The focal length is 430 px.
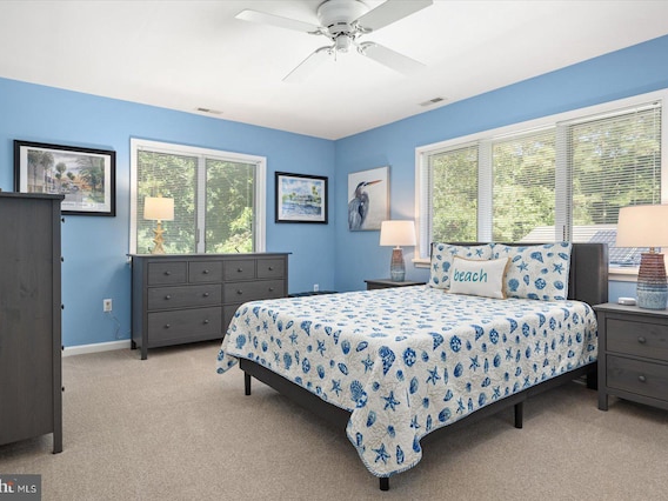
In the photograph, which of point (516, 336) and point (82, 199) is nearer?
point (516, 336)

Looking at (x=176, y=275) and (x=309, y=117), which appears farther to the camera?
(x=309, y=117)

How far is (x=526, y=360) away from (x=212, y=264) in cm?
304

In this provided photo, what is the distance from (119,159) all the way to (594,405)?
4559 mm

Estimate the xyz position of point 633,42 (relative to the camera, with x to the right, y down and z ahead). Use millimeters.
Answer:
(2145, -1487, 3038)

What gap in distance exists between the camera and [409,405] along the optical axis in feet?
5.72

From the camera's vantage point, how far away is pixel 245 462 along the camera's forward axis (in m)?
2.04

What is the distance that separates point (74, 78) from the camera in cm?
369

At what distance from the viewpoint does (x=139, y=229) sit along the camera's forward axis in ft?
14.6

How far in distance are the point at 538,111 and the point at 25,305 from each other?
3.91 m

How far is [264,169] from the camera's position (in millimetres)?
5282

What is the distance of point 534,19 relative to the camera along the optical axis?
2693mm

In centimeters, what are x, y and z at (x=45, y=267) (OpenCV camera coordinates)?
(-140, 8, 208)

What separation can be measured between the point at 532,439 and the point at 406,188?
3173mm

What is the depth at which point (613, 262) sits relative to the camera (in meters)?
3.25

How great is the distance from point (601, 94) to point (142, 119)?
4.19 meters

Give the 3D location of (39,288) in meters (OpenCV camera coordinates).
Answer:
(-1.42, 0.18, 2.07)

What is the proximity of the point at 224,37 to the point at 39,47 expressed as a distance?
1.40 m

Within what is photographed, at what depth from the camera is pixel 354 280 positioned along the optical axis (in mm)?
5616

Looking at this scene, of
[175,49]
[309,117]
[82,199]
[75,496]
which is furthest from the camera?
[309,117]

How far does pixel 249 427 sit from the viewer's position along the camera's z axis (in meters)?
2.43

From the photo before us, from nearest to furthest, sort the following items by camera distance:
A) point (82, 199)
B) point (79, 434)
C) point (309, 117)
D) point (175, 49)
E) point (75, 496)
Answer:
1. point (75, 496)
2. point (79, 434)
3. point (175, 49)
4. point (82, 199)
5. point (309, 117)

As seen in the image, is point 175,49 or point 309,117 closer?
point 175,49
